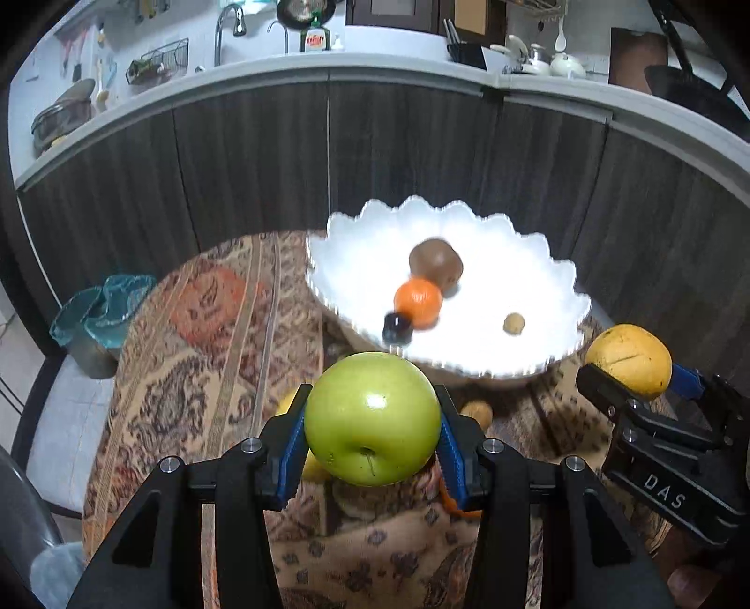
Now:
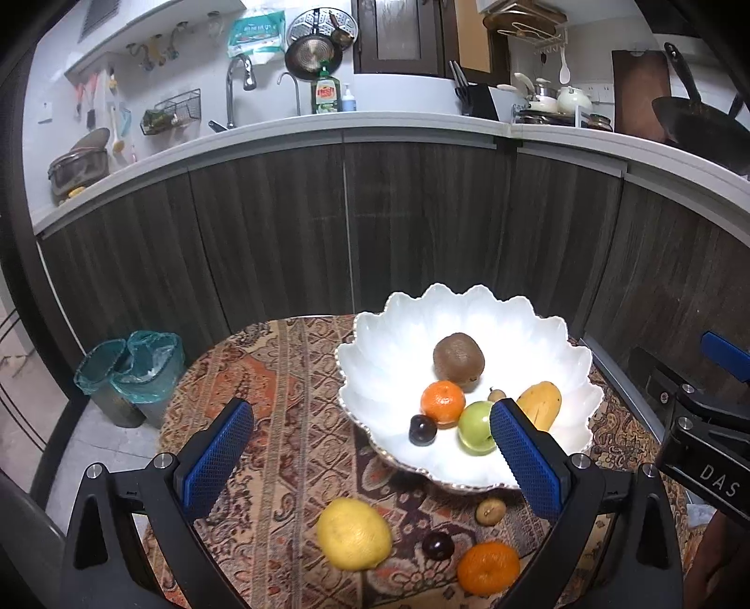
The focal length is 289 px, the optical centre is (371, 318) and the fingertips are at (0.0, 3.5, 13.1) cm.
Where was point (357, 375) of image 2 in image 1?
[328, 269]
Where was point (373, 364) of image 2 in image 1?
[346, 262]
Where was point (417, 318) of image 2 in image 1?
[394, 223]
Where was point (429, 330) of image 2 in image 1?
[405, 234]
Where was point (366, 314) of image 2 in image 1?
[340, 216]
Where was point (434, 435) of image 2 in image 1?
[410, 333]
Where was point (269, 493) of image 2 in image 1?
[227, 393]
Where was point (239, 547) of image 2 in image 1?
[189, 457]
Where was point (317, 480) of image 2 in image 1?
[279, 379]
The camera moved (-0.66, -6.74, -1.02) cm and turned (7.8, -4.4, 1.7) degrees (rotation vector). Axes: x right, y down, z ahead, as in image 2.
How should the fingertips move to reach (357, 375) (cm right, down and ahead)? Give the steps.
In image 1: (328, 269)
Lens distortion: small
With the camera's turn undone = (328, 269) rotated by (-7.8, 4.4, -1.7) degrees = (350, 310)
Shift in y = 310 - 375 = -65 px
Pixels from centre = 310 - 318 = -8 px
Depth = (focal length · move down - pixels from centre · move ahead) / shift = (289 · (-6.74) - (-8) · (-1.02)) / (-65) = (-1947.86 - 8.16) / (-65) = -1956.02 / (-65) = 30.1 cm
Right of the camera = (x - centre x) · depth / focal length = (357 - 371) · 30.1 / 289 = -1.5 cm
Down from the camera = (y - centre y) · depth / focal length = (375 - 318) · 30.1 / 289 = 5.9 cm
Offset = (right, down, depth) - fingertips = (-1.5, 5.9, 30.1) - (0.0, 3.5, 13.1) = (-1.5, 2.4, 17.0) cm
Between the fingers? no
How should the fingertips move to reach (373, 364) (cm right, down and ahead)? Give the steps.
In image 1: (346, 262)
Lens distortion: small
With the camera's turn undone = (346, 262) rotated by (-7.8, 4.4, -1.7) degrees = (367, 303)
Shift in y = 303 - 364 = -61 px
Pixels from centre = 303 - 318 = -15 px
Depth = (focal length · move down - pixels from centre · move ahead) / shift = (289 · (-6.74) - (-15) · (-1.02)) / (-61) = (-1947.86 - 15.3) / (-61) = -1963.16 / (-61) = 32.2 cm
Right of the camera ≈ 0.2 cm
Down from the camera ≈ 5.3 cm
Offset = (right, down, depth) - fingertips = (0.2, 5.3, 32.2) - (0.0, 3.5, 13.1) = (0.2, 1.8, 19.1) cm
Between the fingers? no
